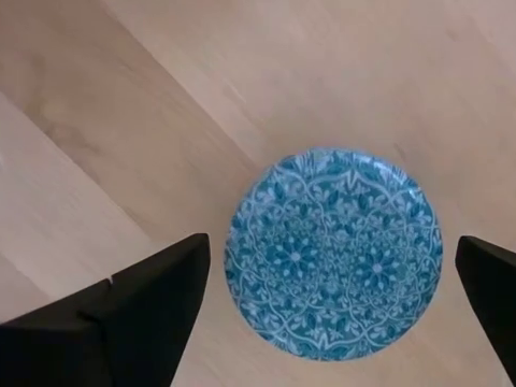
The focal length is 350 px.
Quick check: width of the blue patterned holder? (Unit: centimetres) Number only. 6
Where along the depth axis is the blue patterned holder, counting from the camera? (Unit: centimetres) Number only. 10
